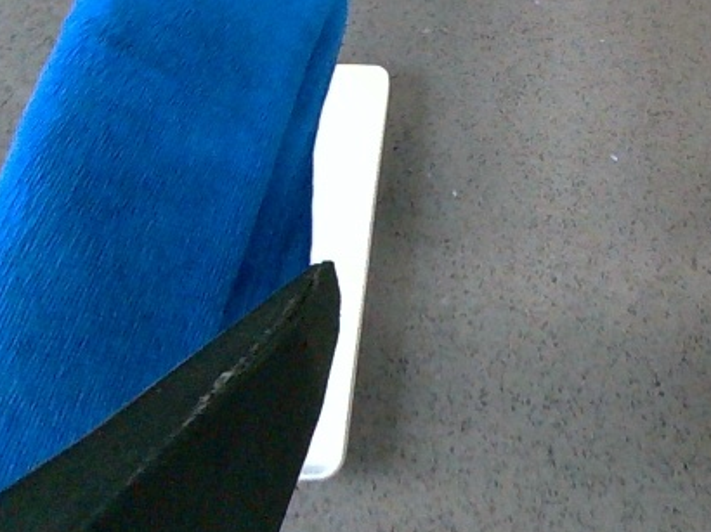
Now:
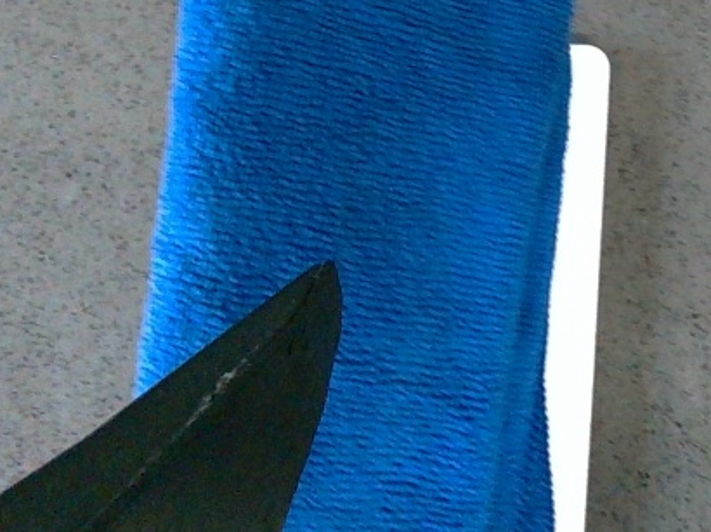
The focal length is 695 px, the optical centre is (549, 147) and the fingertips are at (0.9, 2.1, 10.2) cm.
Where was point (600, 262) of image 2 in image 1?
[375, 207]
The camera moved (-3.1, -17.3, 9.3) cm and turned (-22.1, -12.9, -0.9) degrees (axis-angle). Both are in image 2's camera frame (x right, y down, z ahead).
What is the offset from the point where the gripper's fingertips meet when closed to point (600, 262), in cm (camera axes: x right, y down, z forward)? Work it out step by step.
Same point in image 1: (375, 207)
Lens distortion: small
Without the rotation = (375, 207) rotated by (22.1, 12.9, 0.9) degrees = (534, -68)
Shift in y = -68 - 262 = -330 px
Pixels from centre = -68 - 147 = -215 px
Depth = (focal length * move down - pixels from centre * move ahead) / shift = (695 * (-17.3) - (-215) * 9.3) / (-330) = (-12023.5 - (-1999.5)) / (-330) = -10024 / (-330) = 30.4 cm
Right of the camera = (x - centre x) * depth / focal length = (600 - 549) * 30.4 / 695 = 2.2 cm
Down from the camera = (y - centre y) * depth / focal length = (262 - 147) * 30.4 / 695 = 5.0 cm
From the fingertips = (right, down, depth) - fingertips = (2.2, 5.0, 30.4) - (0.9, 2.1, 10.2) = (1.3, 2.9, 20.2) cm
Between the fingers? no
